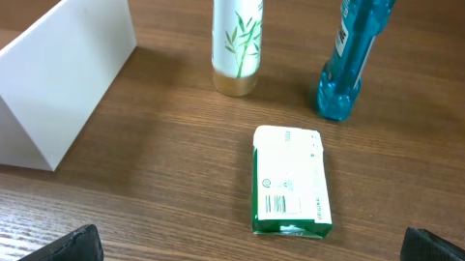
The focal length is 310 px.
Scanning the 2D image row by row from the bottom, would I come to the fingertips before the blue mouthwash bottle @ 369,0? Yes.
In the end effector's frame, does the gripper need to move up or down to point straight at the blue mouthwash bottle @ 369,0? You'd move up.
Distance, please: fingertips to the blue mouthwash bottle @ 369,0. About 0.203 m straight-line.
